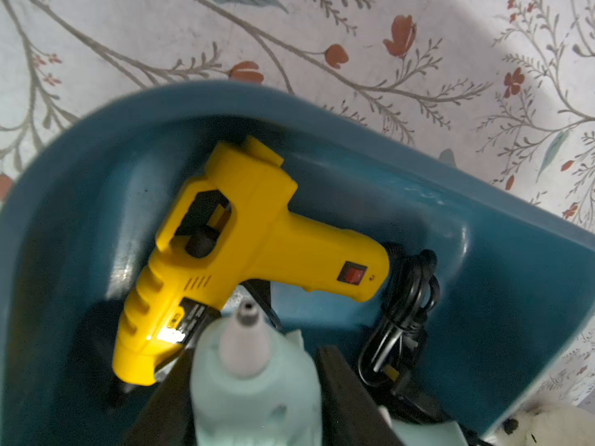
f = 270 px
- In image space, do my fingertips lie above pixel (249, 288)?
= nope
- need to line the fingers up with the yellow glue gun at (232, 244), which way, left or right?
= left
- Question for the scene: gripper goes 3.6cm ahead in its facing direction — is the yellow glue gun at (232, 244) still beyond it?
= nope
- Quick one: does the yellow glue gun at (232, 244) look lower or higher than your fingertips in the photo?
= higher
